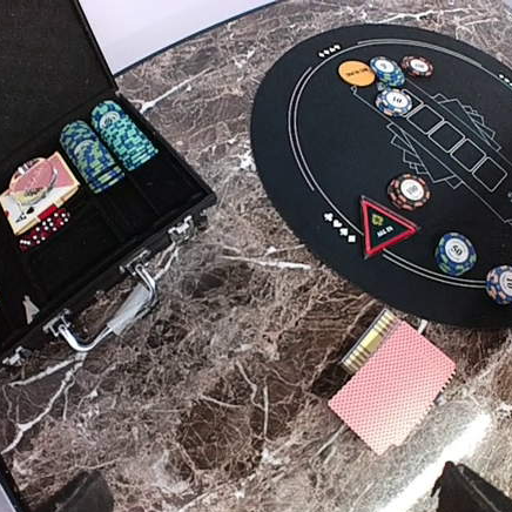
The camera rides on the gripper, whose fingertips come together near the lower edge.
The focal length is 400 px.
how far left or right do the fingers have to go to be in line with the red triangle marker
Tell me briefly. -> From here, 12.0 centimetres to the right.
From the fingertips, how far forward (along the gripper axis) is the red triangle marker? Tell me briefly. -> The red triangle marker is 32.4 centimetres ahead.
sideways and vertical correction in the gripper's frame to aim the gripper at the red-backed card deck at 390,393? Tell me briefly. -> Move 10.0 centimetres to the right and 12.2 centimetres down.
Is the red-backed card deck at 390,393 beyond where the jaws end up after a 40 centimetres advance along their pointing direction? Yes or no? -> No
